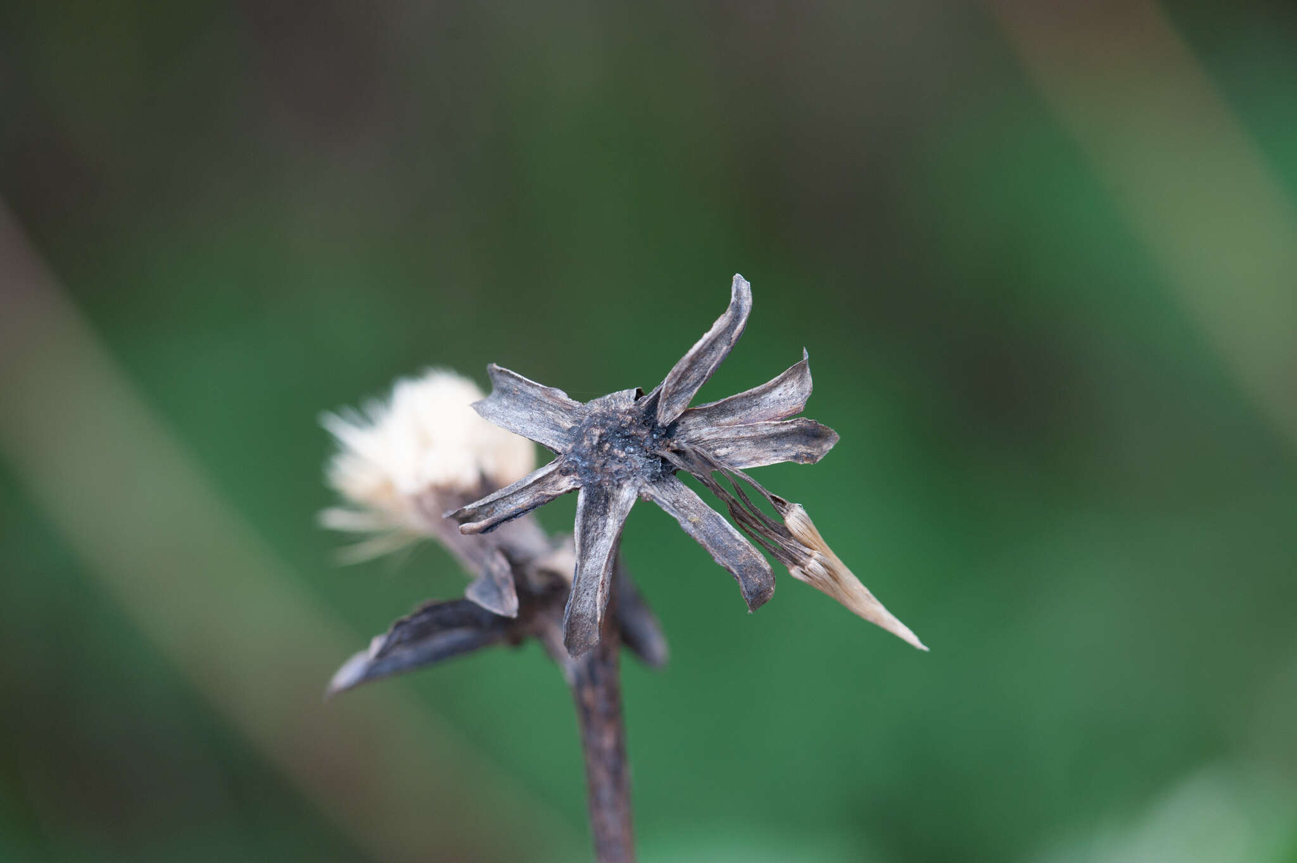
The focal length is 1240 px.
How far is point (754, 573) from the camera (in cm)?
4.3
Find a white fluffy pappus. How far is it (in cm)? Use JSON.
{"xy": [415, 460], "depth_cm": 5.8}
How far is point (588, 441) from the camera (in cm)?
4.4
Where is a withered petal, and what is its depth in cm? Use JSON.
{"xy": [423, 642], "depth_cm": 5.3}
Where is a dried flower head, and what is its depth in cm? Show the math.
Pixel: (650, 465)
Edge pixels: (475, 407), (911, 632)
Size in pixels = √((911 - 475)² + (632 - 407)²) = 491 px
Physical size ≈ 1.8 cm
Distance = focal length × physical size / size in pixels = 1240 × 1.8 / 491 = 4.5 cm
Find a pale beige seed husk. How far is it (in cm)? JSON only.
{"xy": [840, 577], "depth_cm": 4.4}
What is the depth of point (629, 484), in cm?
4.4
